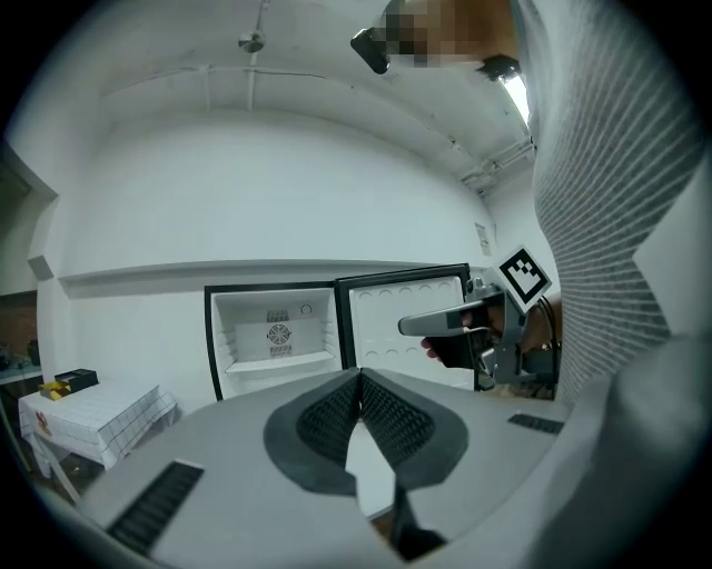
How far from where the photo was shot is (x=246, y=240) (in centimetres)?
88.6

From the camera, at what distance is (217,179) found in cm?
83.6

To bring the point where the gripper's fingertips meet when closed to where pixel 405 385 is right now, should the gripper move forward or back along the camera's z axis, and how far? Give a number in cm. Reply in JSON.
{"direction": "back", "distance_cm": 2.8}

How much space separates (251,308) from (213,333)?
0.761 ft

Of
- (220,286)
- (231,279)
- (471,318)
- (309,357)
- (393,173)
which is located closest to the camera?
(471,318)

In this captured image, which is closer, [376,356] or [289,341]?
[376,356]

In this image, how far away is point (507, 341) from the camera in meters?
0.13

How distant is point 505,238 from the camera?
246.1cm

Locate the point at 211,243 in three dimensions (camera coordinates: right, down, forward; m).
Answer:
(-0.827, -0.228, 0.791)

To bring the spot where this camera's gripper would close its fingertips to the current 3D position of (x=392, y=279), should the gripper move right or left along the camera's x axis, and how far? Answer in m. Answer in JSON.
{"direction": "right", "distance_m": 0.100}

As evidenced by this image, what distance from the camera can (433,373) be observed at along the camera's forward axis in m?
0.43

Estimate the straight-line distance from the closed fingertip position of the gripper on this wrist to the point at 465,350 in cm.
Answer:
15.0

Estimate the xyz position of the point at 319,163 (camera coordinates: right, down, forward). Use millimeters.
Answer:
(-287, -987, 1203)

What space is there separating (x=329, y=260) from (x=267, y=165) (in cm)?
87.0

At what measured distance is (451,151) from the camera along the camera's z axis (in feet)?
5.98

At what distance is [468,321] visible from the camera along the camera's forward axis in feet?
0.55

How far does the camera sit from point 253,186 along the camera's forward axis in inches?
37.15

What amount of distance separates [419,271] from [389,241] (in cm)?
95.8

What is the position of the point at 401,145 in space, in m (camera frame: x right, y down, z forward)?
(0.595, -1.781, 1.764)

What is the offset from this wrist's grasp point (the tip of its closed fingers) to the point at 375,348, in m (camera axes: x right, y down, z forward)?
(0.053, 0.137, 0.360)

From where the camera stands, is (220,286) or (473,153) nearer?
(220,286)

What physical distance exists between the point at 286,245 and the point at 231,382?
2.610ft

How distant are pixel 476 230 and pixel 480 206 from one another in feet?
2.77

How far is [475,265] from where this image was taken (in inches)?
79.87

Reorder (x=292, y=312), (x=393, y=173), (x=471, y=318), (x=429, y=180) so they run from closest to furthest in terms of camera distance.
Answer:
(x=471, y=318)
(x=292, y=312)
(x=393, y=173)
(x=429, y=180)

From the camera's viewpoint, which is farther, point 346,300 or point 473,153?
point 473,153

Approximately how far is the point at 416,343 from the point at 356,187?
133.0cm
